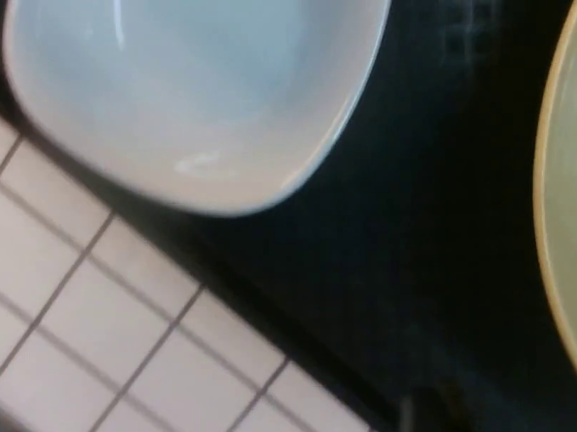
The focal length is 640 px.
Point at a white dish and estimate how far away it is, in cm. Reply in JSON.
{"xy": [193, 93], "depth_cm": 25.6}
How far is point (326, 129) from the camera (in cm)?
24.0
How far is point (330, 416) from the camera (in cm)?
29.0
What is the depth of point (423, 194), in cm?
25.9
